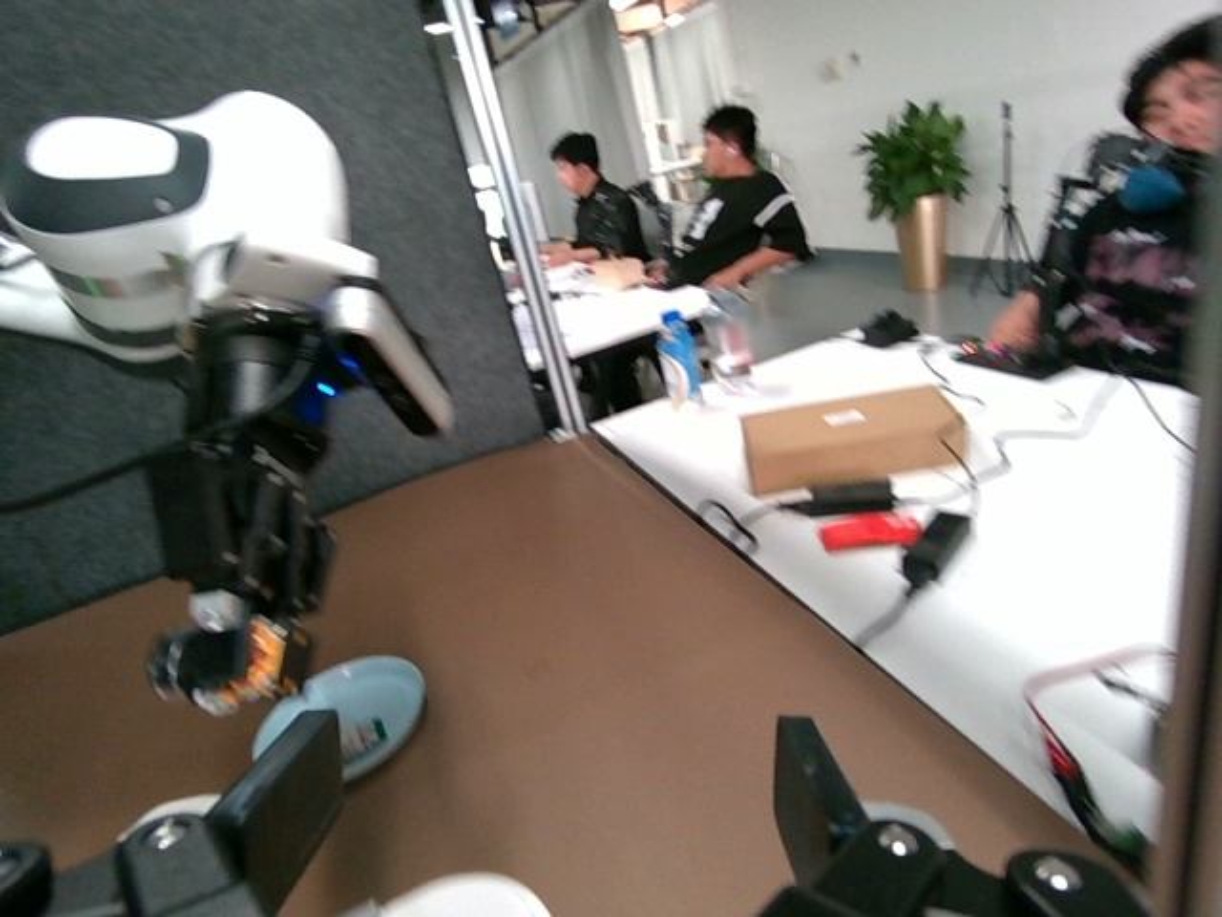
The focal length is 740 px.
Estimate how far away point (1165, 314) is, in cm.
114.6
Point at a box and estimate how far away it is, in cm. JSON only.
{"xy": [860, 438], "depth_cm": 101.5}
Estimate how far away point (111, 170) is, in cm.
38.2
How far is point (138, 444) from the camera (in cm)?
124.9
